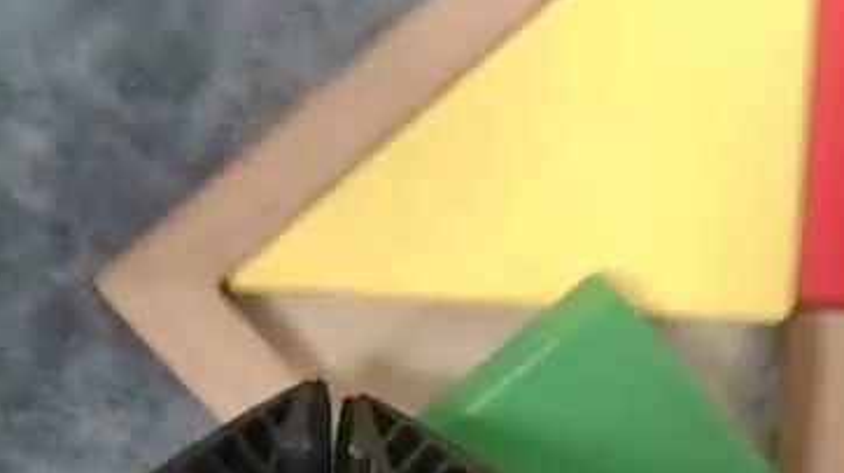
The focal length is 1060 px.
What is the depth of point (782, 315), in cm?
13.3
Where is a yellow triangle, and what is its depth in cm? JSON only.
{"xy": [621, 143], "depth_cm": 13.1}
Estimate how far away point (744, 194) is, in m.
0.13
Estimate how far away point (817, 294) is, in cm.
13.3
